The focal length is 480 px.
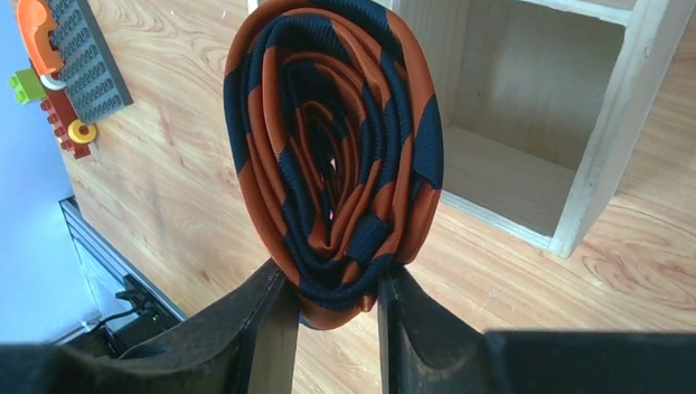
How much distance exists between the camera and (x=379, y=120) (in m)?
0.13

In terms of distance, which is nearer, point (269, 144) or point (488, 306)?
point (269, 144)

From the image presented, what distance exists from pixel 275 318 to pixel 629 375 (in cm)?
7.8

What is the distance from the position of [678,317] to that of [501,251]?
8.0 cm

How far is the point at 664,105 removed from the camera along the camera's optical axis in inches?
6.65

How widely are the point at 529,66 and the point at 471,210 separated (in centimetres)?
6.6

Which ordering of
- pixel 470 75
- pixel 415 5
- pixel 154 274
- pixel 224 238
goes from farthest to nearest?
1. pixel 154 274
2. pixel 224 238
3. pixel 470 75
4. pixel 415 5

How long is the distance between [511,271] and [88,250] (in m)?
0.78

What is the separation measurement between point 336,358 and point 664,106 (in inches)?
12.50

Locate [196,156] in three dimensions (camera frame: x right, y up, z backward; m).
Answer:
(-0.132, 0.036, -0.423)

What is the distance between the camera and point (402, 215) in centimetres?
12.1

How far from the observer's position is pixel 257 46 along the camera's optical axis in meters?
0.13

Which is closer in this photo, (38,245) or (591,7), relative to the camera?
(591,7)

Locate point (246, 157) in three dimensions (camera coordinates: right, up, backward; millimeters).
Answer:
(-27, 11, -130)

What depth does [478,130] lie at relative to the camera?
222mm

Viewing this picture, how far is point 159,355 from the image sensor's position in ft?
0.24

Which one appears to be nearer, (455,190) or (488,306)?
(455,190)

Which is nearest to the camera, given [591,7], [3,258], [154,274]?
[591,7]

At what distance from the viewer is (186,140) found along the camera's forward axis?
42.3 cm

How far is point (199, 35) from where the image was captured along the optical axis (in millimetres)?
342

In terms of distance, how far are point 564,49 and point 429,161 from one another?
9.9 centimetres

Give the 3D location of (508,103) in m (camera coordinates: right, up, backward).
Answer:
(0.070, 0.040, -0.206)

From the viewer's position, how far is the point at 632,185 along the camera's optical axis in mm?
188
